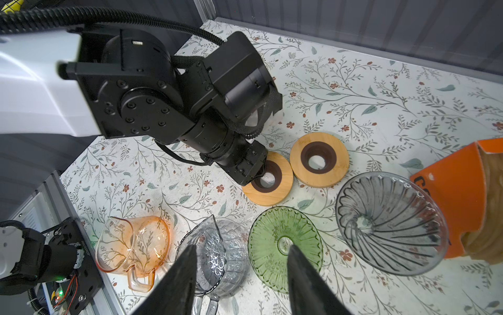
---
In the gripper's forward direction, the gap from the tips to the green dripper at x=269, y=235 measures 13.1 cm.
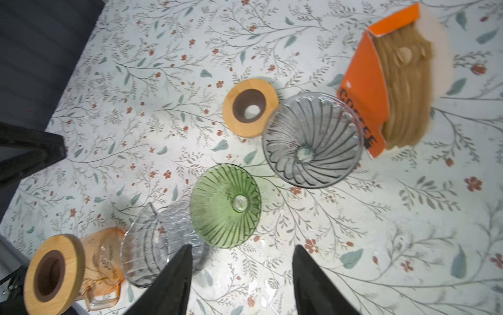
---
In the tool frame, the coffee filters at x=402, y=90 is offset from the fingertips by 17.6 cm right, 5.9 cm up and 13.5 cm forward.
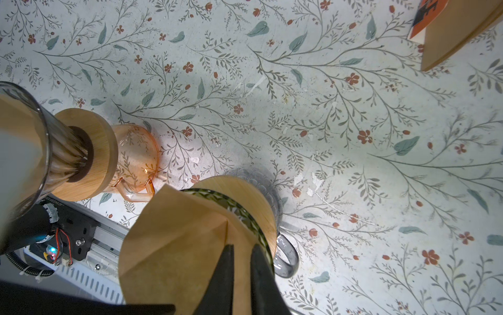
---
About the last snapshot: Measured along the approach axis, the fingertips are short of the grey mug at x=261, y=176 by 15.9 cm.
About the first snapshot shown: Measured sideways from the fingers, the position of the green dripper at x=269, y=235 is 4.4 cm right.
